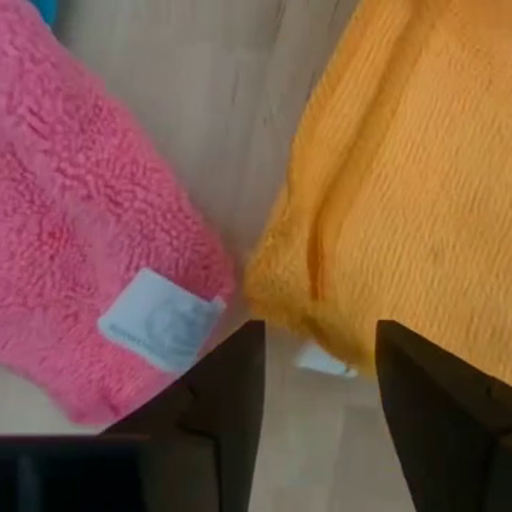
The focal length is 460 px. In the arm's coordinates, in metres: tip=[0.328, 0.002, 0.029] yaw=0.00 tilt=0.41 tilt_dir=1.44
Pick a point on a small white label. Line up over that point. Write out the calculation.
Small white label: pixel (322, 360)
Going straight down, the gripper lands at: (319, 329)
Gap right in the image: about 0.003 m
Gap up in the image: about -0.011 m
Image right, in the arm's axes = (cos(yaw), sin(yaw)) = (cos(0.00), sin(0.00)) = (1.000, 0.000)
Image up, in the arm's axes = (-sin(yaw), cos(yaw)) = (0.000, 1.000)
Move = gap right * image right + gap up * image up = 0.003 * (1.000, 0.000) + (-0.011) * (0.000, 1.000) = (0.003, -0.011) m
Goal = tip + move = (0.328, 0.002) + (0.003, -0.011) = (0.331, -0.009) m
Length of the move = sqrt(0.003^2 + (-0.011)^2) = 0.011 m
Lined up before moving (within 0.02 m)? 0.011 < 0.02, so yes
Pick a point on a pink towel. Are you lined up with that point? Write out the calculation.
Pink towel: pixel (2, 199)
Going straight down, the gripper lands at: (319, 329)
Gap right in the image: about -0.083 m
Gap up in the image: about 0.034 m
Image right, in the arm's axes = (cos(yaw), sin(yaw)) = (cos(0.00), sin(0.00)) = (1.000, 0.000)
Image up, in the arm's axes = (-sin(yaw), cos(yaw)) = (0.000, 1.000)
Move = gap right * image right + gap up * image up = -0.083 * (1.000, 0.000) + 0.034 * (0.000, 1.000) = (-0.083, 0.034) m
Goal = tip + move = (0.328, 0.002) + (-0.083, 0.034) = (0.245, 0.036) m
Length of the move = sqrt((-0.083)^2 + 0.034^2) = 0.090 m
Lined up (within 0.02 m)? 0.090 >= 0.02, so no
